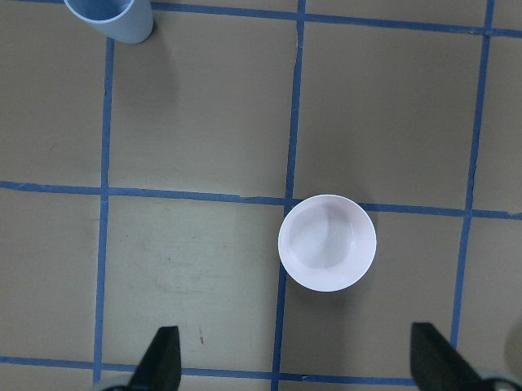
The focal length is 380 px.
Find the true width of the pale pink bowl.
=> 4.7in
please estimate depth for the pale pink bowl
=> 19.7in
